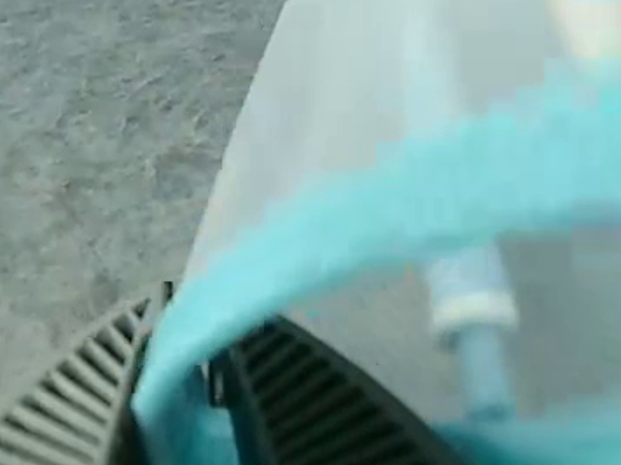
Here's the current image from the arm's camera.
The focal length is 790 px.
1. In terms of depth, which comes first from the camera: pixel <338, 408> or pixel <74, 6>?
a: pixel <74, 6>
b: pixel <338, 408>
b: pixel <338, 408>
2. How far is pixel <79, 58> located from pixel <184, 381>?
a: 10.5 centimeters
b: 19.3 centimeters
b: 19.3 centimeters
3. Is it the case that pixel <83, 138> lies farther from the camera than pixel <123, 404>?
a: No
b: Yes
b: Yes
